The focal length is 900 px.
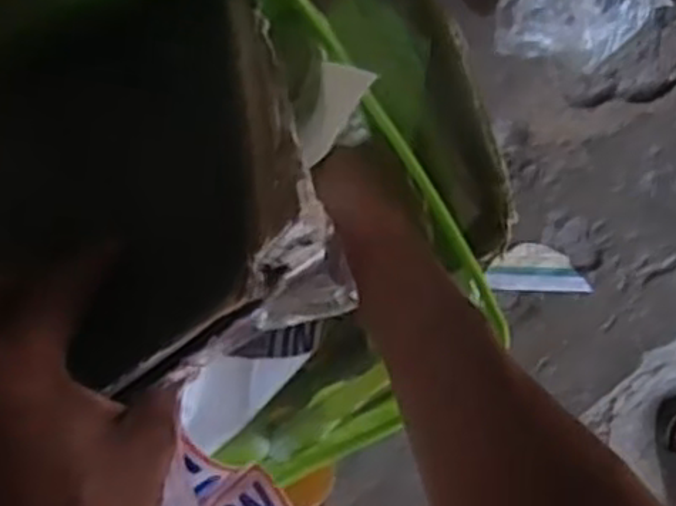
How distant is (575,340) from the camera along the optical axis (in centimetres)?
89.2

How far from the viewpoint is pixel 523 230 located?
88.8cm

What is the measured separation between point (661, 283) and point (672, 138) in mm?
149

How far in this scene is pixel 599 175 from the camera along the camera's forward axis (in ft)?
2.919

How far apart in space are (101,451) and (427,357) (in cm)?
14.4

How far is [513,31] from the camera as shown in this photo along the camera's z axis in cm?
80.5

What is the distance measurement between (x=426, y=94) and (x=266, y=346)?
0.839ft

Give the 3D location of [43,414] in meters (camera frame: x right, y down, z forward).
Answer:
(-0.095, 0.052, 0.319)

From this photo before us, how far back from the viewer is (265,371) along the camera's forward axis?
0.466 m

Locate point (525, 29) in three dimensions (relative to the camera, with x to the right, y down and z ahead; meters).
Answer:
(0.174, -0.208, 0.802)

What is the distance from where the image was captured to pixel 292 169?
0.356 metres

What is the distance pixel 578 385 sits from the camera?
2.907ft

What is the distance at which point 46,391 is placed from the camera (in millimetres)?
322

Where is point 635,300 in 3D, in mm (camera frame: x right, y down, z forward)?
(304, 48, 893)

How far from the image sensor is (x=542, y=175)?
0.887 m
